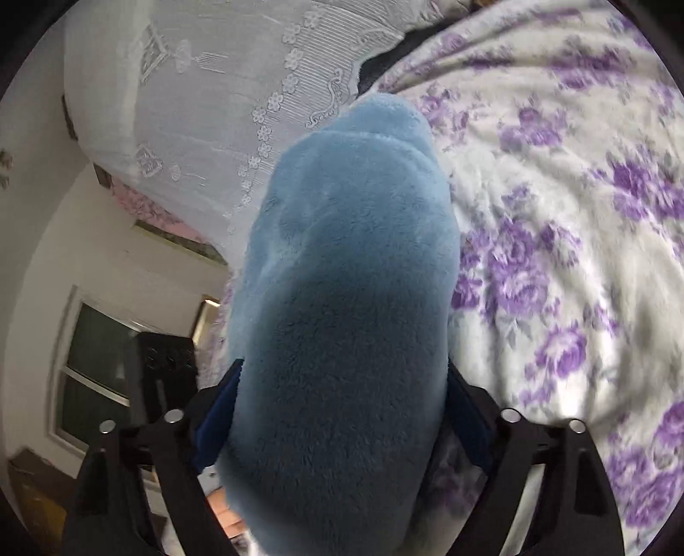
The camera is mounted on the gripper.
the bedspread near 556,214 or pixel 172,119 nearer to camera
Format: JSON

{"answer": "bedspread near 556,214"}

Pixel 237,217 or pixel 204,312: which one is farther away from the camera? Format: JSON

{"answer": "pixel 204,312"}

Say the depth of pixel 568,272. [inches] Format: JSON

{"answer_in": 2.9}

